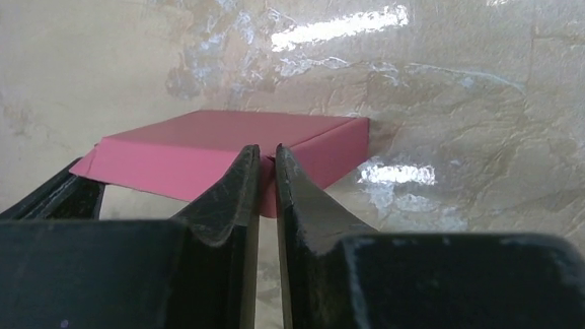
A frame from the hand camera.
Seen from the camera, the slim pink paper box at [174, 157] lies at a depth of 7 in.
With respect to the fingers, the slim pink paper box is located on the left.
